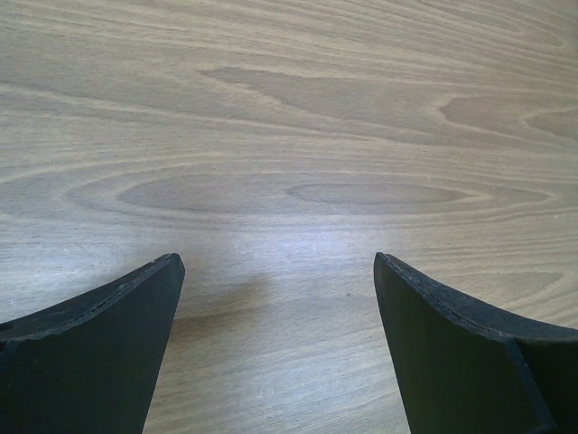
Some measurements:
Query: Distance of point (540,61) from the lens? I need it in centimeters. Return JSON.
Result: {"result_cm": 35.1}
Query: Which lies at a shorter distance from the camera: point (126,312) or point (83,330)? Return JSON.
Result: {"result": "point (83,330)"}
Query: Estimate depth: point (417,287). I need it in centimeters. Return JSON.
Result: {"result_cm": 10.3}
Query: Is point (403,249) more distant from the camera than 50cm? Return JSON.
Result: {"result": false}
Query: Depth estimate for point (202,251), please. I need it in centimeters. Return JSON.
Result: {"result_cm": 19.4}
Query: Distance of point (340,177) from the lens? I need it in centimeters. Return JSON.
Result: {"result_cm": 23.6}
